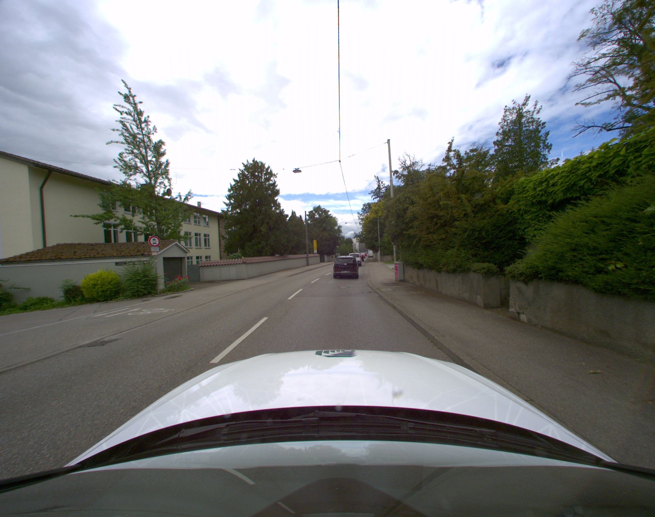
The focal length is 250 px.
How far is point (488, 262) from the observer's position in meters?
6.79

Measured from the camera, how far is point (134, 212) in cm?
2034

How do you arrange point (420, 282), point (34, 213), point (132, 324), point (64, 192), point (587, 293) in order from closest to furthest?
point (587, 293) < point (132, 324) < point (420, 282) < point (34, 213) < point (64, 192)

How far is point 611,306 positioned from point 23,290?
2093 centimetres

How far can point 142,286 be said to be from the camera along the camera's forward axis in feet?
40.5

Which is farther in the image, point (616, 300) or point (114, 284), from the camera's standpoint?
point (114, 284)

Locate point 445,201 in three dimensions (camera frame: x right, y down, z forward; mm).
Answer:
(3908, -1882, 8469)

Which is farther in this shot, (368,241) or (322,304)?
(368,241)

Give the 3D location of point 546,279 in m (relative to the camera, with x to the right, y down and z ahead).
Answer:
(3.72, 0.38, 4.25)

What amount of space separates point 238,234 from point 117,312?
20605 millimetres

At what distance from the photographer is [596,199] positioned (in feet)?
13.3

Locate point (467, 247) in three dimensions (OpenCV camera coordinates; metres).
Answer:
(3.91, -0.27, 7.09)

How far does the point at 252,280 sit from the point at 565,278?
1952 cm

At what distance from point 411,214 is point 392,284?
3.92 m

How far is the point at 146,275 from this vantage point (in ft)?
41.2

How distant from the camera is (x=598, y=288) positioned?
330 cm

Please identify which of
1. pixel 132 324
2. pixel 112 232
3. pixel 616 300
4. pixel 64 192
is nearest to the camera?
pixel 616 300

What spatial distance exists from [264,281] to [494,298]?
1610 centimetres

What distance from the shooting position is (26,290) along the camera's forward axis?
12.1 metres

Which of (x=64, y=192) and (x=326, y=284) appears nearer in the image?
(x=326, y=284)

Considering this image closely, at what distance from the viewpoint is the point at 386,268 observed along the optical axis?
2703cm

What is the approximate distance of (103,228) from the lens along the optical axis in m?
20.3

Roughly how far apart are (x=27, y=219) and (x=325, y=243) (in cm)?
4787
